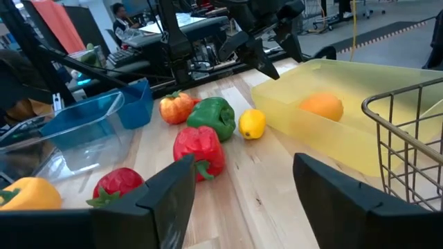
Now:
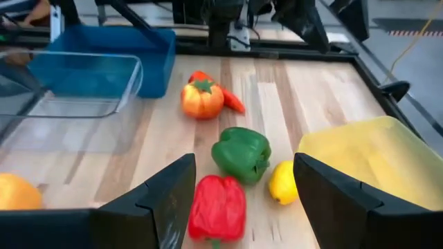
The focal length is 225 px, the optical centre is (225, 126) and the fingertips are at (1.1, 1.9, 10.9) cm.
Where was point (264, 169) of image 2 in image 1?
[232, 123]
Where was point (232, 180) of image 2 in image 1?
[203, 125]
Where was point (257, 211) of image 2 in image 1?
[237, 151]
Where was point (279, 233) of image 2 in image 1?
[258, 157]
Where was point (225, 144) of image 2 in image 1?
[195, 113]
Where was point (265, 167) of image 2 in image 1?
[232, 120]
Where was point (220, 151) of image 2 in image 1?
[192, 118]
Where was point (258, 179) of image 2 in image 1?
[230, 133]
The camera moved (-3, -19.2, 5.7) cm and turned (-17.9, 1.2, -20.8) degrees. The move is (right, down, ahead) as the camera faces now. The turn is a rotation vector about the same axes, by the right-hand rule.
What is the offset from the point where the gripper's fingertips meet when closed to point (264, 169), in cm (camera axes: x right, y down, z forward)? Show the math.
Match in image 1: (232, 123)
Lens distortion: small
With the camera's turn undone = (232, 123) rotated by (17.9, -1.2, 20.8) degrees = (241, 54)
Parallax in y = 54 − 169 = -115 px
Pixels from centre = 54 − 126 = -72 px
Depth = (focal length × move down − pixels from centre × move ahead) ÷ parallax = (225 × (-19.2) − (-72) × 5.7) ÷ (-115) = (-4320 − (-410.4)) ÷ (-115) = -3909.6 ÷ (-115) = 34.0 cm
Right of the camera = (x − centre x) × depth ÷ focal length = (264 − 225) × 34.0 ÷ 225 = 5.9 cm
Down from the camera = (y − centre y) × depth ÷ focal length = (169 − 126) × 34.0 ÷ 225 = 6.5 cm
Offset = (right, down, depth) − fingertips = (5.9, 6.5, 34.0) − (1.1, 1.9, 10.9) = (4.8, 4.6, 23.1) cm
Between the fingers? no
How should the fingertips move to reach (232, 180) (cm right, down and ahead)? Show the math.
Match in image 1: (203, 125)
Lens distortion: small
With the camera's turn undone = (203, 125) rotated by (17.9, -1.2, 20.8) degrees = (212, 44)
Parallax in y = 44 − 180 = -136 px
Pixels from centre = 44 − 126 = -82 px
Depth = (focal length × move down − pixels from centre × move ahead) ÷ parallax = (225 × (-19.2) − (-82) × 5.7) ÷ (-136) = (-4320 − (-467.4)) ÷ (-136) = -3852.6 ÷ (-136) = 28.3 cm
Right of the camera = (x − centre x) × depth ÷ focal length = (232 − 225) × 28.3 ÷ 225 = 0.9 cm
Down from the camera = (y − centre y) × depth ÷ focal length = (180 − 126) × 28.3 ÷ 225 = 6.8 cm
Offset = (right, down, depth) − fingertips = (0.9, 6.8, 28.3) − (1.1, 1.9, 10.9) = (-0.2, 4.9, 17.4) cm
Between the fingers? no
